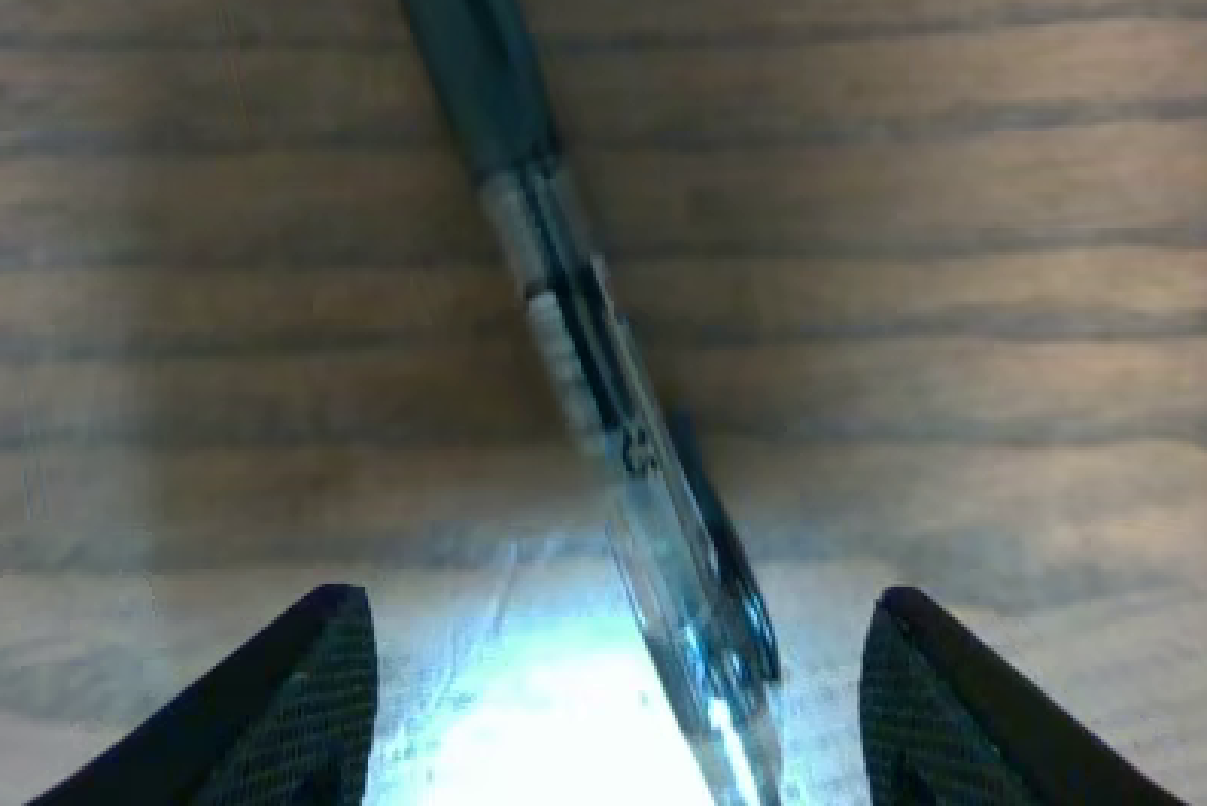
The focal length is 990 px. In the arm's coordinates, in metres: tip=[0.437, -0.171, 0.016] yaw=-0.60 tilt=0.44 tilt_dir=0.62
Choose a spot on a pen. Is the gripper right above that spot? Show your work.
Pen: at (676, 545)
Where the gripper would land: (574, 564)
Gap right in the picture ≈ 0.011 m
Gap up in the picture ≈ 0.003 m
Picture right, in the arm's axes = (cos(yaw), sin(yaw)) = (cos(-0.60), sin(-0.60)) = (0.825, -0.565)
Picture up, in the arm's axes = (-sin(yaw), cos(yaw)) = (0.565, 0.825)
Move = gap right × picture right + gap up × picture up = 0.011 × (0.825, -0.565) + 0.003 × (0.565, 0.825) = (0.011, -0.004) m
Target = tip + move = (0.437, -0.171) + (0.011, -0.004) = (0.448, -0.175) m
Length of the move = √(0.011² + (-0.004)²) = 0.012 m
Lined up (within 0.02 m)? 0.012 < 0.02, so yes
